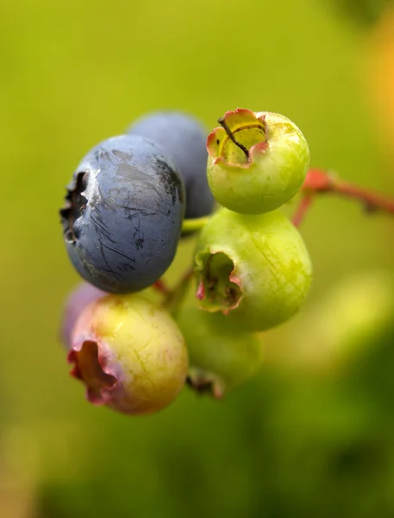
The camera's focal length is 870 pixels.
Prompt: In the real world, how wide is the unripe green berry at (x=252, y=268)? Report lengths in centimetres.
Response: 1.1

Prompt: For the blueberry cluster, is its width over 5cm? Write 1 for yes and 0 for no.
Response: 0

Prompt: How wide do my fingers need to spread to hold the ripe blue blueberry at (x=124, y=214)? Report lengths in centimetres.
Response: 1.4

